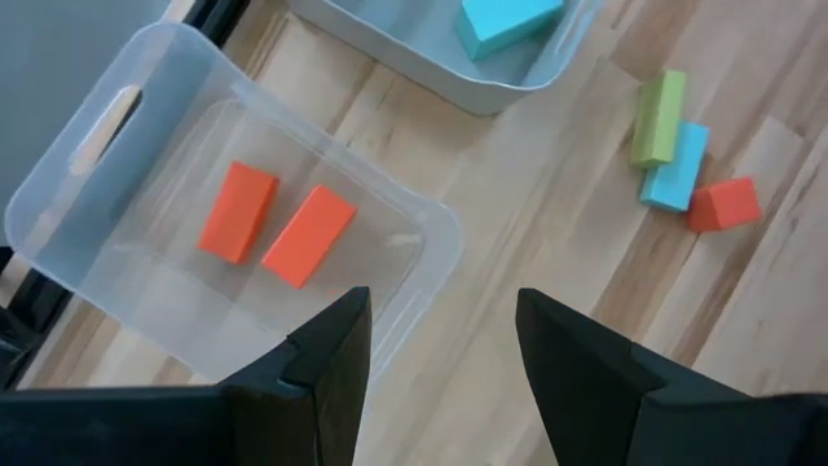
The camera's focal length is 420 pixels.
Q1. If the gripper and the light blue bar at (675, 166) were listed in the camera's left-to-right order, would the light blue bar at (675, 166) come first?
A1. No

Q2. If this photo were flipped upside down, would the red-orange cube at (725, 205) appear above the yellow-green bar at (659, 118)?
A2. Yes

